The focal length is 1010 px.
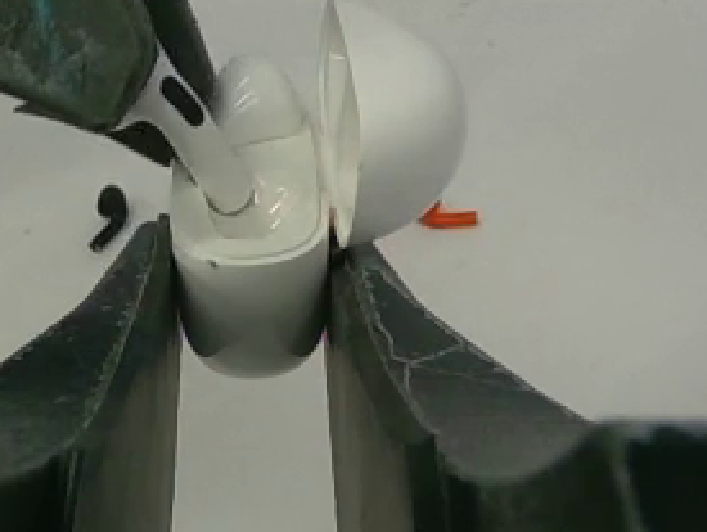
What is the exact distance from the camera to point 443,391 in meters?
0.09

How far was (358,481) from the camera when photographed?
10.0cm

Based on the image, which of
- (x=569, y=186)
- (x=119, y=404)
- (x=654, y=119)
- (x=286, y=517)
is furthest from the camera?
(x=654, y=119)

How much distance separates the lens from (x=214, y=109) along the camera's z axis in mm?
139

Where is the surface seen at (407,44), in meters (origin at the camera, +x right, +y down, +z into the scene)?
(0.007, -0.028, 0.125)

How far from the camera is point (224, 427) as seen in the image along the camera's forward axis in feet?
1.29

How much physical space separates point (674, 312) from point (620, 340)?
0.095ft

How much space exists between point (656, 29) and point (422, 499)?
538 mm

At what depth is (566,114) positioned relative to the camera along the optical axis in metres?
0.51

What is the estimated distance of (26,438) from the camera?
0.07 meters

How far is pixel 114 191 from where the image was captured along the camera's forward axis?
45.9cm

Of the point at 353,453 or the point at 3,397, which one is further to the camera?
the point at 353,453

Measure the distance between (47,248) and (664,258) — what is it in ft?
0.90

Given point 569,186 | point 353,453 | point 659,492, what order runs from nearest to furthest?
point 659,492
point 353,453
point 569,186

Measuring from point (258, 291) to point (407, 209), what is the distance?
21mm

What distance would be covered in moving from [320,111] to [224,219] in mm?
21

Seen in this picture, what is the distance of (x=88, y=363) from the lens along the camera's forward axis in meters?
0.09

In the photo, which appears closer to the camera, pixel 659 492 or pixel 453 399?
pixel 659 492

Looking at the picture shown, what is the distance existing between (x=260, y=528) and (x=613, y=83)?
0.976 feet

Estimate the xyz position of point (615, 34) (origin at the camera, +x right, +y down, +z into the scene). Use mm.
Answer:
(144, -128, 553)

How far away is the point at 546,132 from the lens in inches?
19.72

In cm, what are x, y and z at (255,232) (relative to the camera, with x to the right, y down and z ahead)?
(-1.2, -0.4, 12.6)
